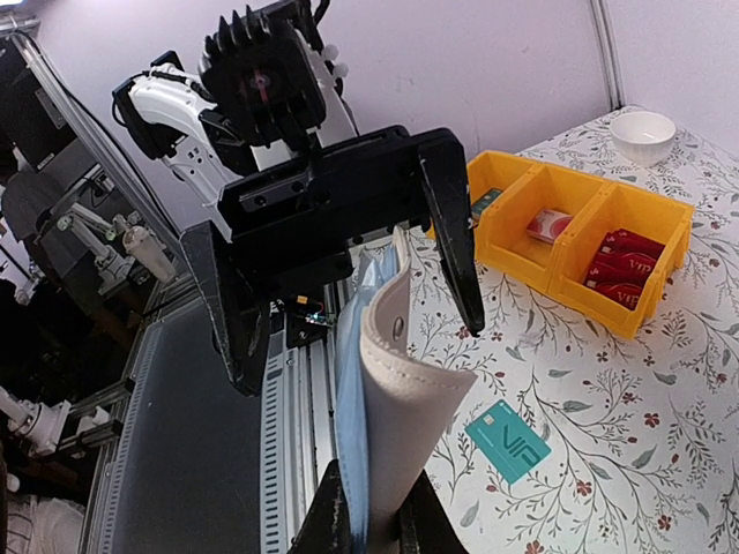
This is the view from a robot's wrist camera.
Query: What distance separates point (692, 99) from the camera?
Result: 49.4 cm
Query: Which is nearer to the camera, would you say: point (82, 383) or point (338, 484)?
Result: point (338, 484)
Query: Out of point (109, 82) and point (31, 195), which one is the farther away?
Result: point (31, 195)
